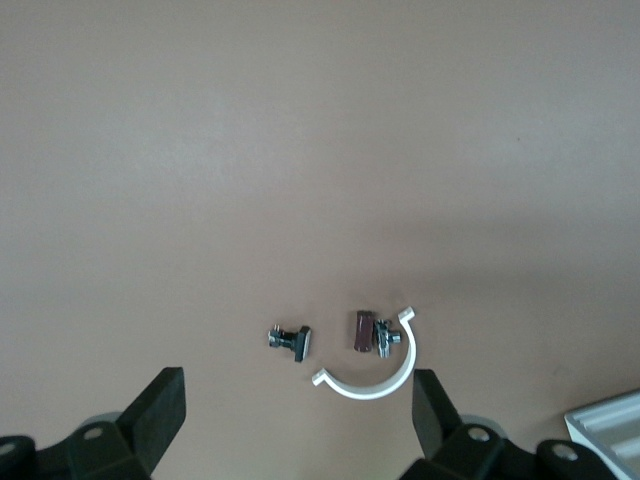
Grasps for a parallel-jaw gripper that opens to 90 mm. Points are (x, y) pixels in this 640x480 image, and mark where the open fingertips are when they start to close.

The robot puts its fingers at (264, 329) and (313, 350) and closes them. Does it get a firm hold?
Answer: Yes

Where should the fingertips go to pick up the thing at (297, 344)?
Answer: [[292, 317], [296, 367]]

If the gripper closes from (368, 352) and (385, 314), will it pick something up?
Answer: Yes

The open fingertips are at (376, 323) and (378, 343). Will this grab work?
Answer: No

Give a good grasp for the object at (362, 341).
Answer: [[376, 307], [379, 358]]

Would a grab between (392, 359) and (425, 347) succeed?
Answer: Yes

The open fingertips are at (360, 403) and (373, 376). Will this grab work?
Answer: Yes

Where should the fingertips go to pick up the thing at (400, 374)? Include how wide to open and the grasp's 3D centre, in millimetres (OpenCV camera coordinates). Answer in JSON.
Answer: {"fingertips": [[385, 366], [406, 387]], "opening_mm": 53, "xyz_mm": [120, 219, 638]}

